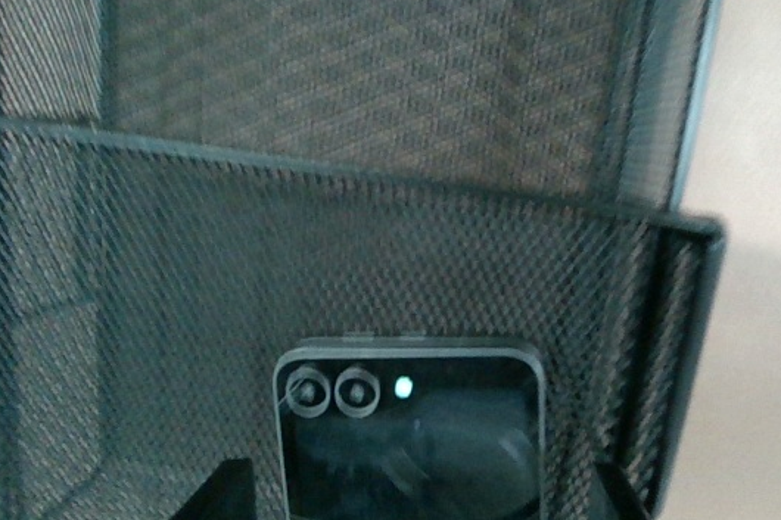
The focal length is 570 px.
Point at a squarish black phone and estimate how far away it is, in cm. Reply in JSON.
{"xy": [411, 480], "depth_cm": 15.5}
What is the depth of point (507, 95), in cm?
26.8
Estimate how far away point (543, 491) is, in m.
0.156
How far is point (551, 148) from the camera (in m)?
0.272
